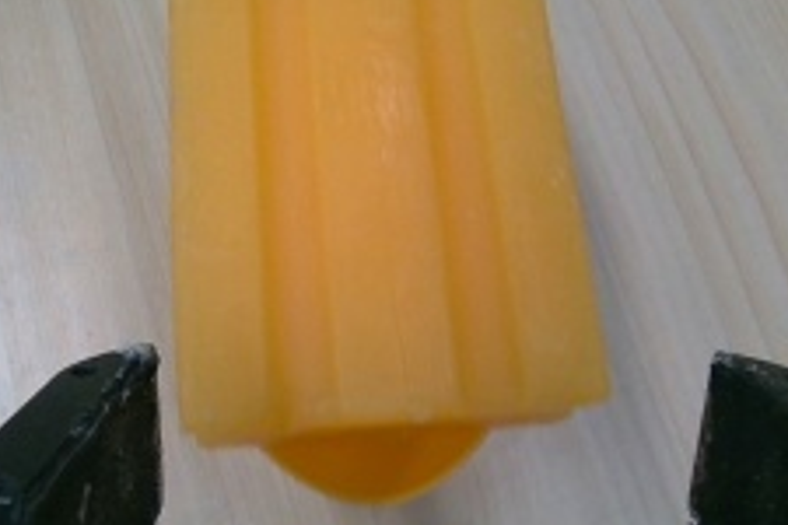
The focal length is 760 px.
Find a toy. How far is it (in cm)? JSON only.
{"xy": [376, 180], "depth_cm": 13.2}
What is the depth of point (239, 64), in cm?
13.7
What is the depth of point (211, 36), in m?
0.139
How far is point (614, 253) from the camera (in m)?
0.223
